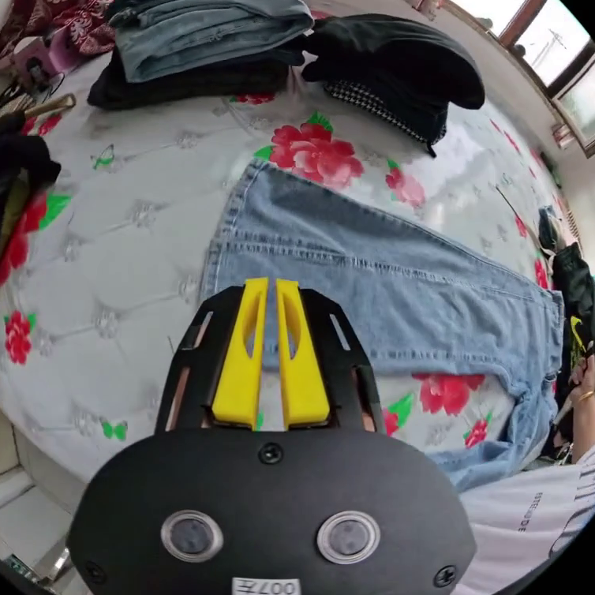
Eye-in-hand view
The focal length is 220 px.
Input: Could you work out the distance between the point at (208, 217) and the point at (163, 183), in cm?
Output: Approx. 7.2cm
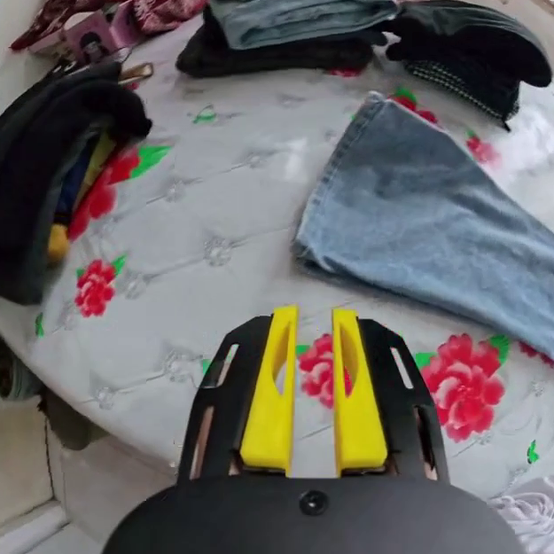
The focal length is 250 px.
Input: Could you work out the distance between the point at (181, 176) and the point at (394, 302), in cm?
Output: Approx. 60.5cm
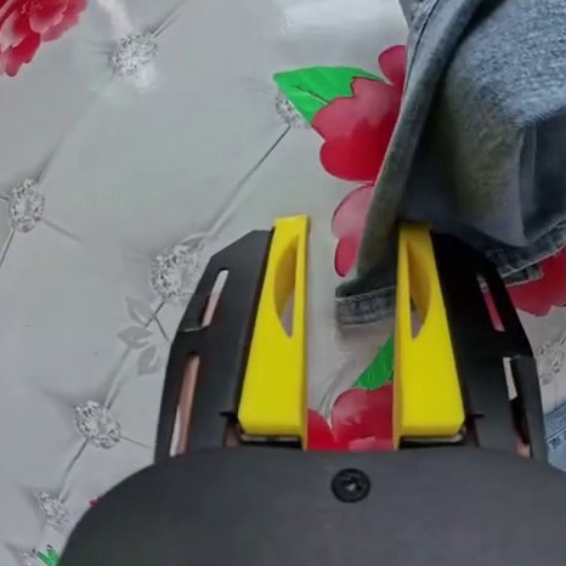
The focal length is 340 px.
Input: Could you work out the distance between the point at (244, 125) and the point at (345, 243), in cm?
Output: Approx. 15.7cm
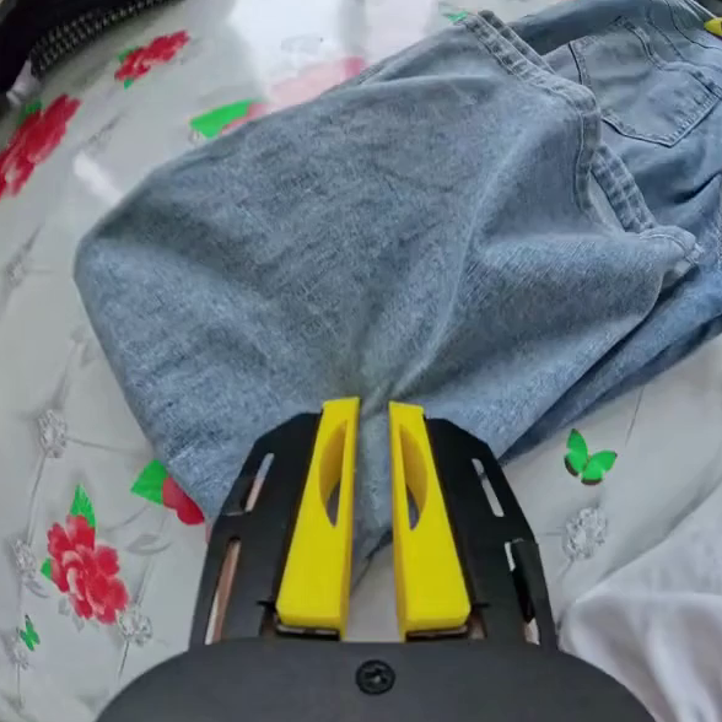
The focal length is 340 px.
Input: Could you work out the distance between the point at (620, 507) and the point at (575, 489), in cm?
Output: Approx. 8.1cm
